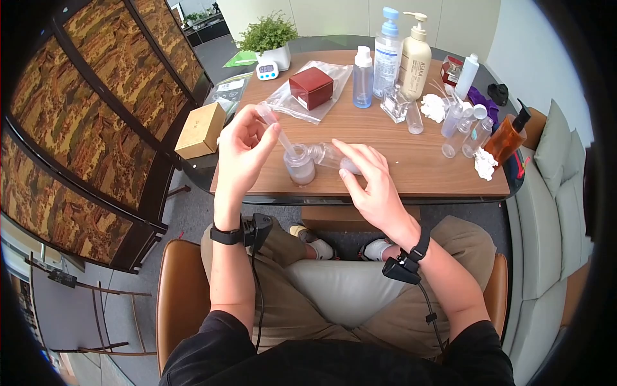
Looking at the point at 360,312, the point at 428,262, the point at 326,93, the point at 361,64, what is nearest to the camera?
the point at 428,262

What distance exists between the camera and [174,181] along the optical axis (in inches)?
50.81

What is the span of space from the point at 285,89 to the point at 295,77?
9.5 centimetres

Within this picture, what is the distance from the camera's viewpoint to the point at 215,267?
0.320 m

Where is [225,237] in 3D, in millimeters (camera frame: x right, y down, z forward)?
(-115, 71, 289)

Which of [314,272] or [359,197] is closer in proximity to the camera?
[359,197]

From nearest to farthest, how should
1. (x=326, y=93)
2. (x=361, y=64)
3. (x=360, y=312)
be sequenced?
(x=361, y=64), (x=326, y=93), (x=360, y=312)

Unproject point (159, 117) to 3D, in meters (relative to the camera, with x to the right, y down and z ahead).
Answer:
(-0.993, -0.538, 1.080)

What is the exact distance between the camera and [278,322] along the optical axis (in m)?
0.417

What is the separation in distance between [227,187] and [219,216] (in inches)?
2.15

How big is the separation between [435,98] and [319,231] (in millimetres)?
787

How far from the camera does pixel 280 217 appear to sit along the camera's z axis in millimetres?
1066

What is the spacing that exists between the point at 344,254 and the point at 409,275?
2.056 feet

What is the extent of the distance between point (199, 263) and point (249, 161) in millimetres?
362

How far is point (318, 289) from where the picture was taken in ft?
1.778

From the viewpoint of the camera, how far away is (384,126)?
41.1 centimetres

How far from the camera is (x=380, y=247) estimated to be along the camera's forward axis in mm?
718

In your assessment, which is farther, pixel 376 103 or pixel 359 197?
pixel 376 103

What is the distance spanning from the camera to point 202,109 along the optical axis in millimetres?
509

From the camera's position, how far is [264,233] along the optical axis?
31.8cm

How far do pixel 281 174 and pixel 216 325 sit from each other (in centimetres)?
31.1

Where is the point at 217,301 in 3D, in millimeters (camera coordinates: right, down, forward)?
(-163, 220, 331)

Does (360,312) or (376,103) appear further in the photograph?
(360,312)
